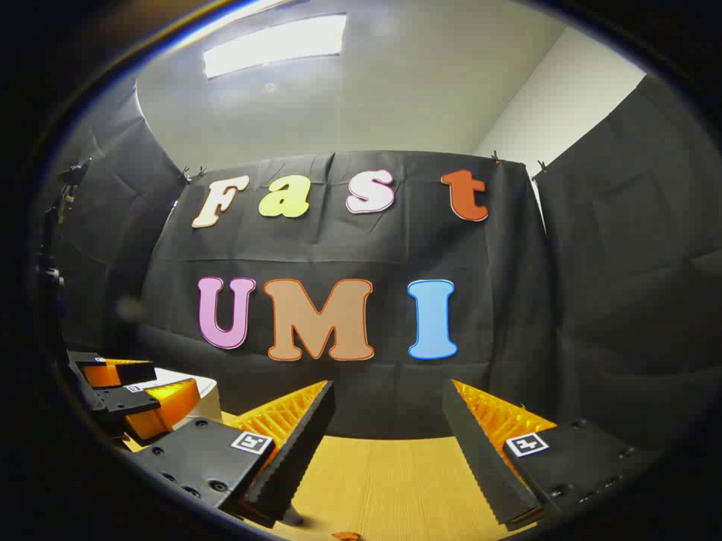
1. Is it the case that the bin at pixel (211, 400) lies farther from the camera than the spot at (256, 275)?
no
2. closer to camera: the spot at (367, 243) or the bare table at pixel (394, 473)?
the bare table at pixel (394, 473)
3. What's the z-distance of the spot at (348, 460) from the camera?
51.1 centimetres
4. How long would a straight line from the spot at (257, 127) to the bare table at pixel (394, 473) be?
279.1 centimetres
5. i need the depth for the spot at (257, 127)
182.6 centimetres
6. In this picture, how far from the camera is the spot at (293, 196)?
98.6 centimetres
